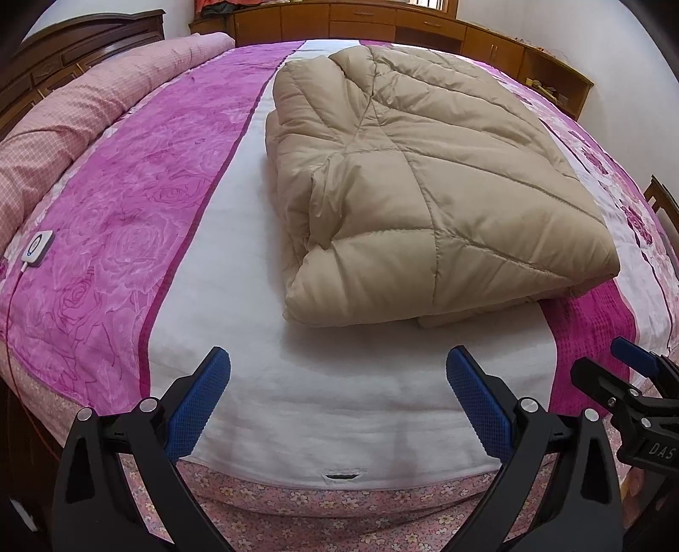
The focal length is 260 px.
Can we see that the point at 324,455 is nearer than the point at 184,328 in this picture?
Yes

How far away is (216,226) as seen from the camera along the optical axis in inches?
8.19

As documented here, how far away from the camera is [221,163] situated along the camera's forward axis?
0.269 metres

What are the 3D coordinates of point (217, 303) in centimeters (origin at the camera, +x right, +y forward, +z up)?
(-8.3, 16.7, -1.7)

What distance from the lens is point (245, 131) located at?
31.8cm

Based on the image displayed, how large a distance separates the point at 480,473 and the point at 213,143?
45.4 centimetres

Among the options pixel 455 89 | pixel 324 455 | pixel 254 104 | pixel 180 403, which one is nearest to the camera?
pixel 180 403

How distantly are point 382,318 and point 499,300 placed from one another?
0.063 metres

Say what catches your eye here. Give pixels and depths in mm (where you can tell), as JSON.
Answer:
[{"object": "beige padded coat", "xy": [425, 187], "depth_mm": 116}, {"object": "headboard", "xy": [85, 47]}, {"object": "bedspread", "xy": [238, 272], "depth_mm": 182}]

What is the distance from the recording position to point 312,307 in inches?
4.78

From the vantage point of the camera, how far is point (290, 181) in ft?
0.434

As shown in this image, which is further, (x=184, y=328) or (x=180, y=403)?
(x=184, y=328)

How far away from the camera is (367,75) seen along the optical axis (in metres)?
0.156

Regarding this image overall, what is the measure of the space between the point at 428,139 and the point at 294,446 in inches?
7.69

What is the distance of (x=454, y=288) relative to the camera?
0.112 metres

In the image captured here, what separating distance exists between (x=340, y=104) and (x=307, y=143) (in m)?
0.042

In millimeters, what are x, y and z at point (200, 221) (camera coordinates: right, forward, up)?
(-124, 211, 52)

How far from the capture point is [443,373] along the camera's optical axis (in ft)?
0.481
